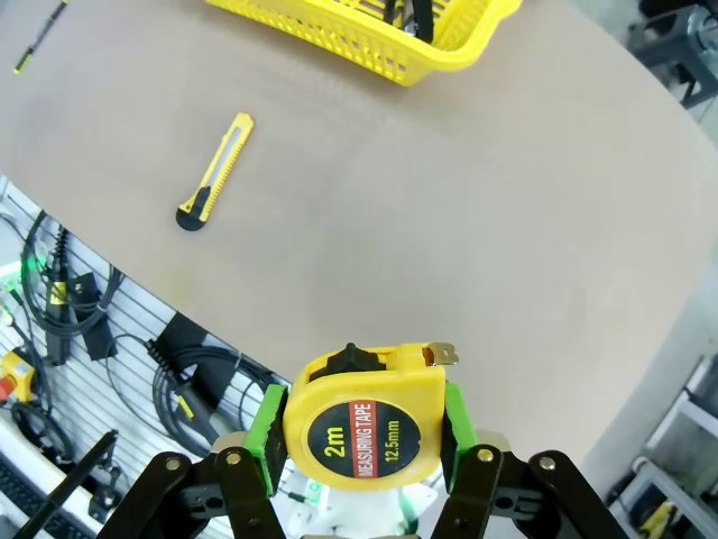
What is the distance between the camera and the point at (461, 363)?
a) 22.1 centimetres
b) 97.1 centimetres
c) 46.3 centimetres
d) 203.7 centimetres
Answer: c) 46.3 centimetres
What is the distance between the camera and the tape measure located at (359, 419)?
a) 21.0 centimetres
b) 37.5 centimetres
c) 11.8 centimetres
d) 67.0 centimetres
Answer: c) 11.8 centimetres
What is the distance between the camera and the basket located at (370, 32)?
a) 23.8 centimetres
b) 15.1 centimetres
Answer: a) 23.8 centimetres
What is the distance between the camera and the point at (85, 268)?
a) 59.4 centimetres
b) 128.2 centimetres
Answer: a) 59.4 centimetres
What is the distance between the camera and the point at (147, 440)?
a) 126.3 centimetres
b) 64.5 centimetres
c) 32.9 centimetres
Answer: b) 64.5 centimetres
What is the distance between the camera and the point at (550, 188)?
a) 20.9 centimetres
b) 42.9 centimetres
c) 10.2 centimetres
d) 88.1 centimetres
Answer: b) 42.9 centimetres
